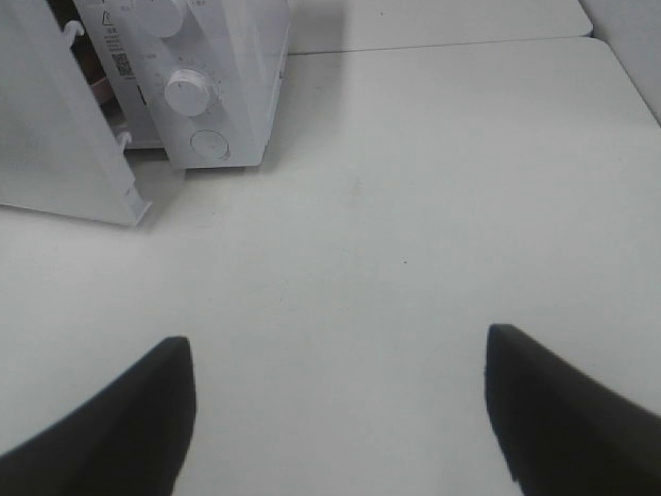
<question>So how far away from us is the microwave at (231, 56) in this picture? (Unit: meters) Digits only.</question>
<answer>0.431</answer>
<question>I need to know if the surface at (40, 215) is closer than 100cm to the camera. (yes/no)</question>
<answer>Yes</answer>
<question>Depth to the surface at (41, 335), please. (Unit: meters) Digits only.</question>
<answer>0.433</answer>
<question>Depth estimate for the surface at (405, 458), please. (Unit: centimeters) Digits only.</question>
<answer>34.2</answer>
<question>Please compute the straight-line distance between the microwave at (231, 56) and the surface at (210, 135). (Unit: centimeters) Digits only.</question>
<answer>8.7</answer>
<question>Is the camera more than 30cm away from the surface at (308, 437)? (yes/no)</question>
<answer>Yes</answer>
